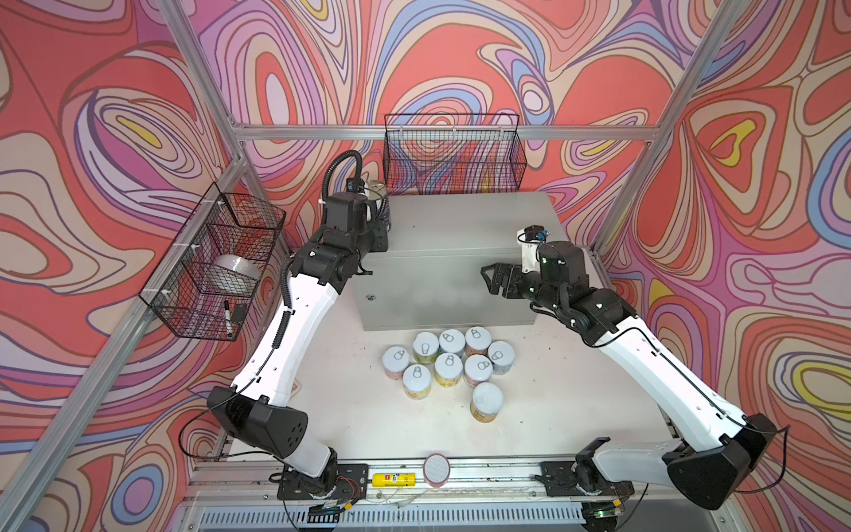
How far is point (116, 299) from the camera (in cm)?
58.9
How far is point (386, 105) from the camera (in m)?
0.892
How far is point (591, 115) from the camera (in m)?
0.921
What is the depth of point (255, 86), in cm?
83.7
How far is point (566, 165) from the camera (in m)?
1.039
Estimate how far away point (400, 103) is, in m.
0.890
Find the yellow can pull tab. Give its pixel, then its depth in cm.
(416, 380), 85.4 cm
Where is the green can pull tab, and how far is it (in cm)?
(425, 345), 91.2 cm
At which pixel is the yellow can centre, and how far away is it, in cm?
(448, 366), 87.4 cm
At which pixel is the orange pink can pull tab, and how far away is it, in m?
(476, 338), 0.930 m
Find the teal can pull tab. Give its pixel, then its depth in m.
(451, 340), 0.925 m
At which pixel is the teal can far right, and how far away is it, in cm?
(502, 354), 90.0 cm
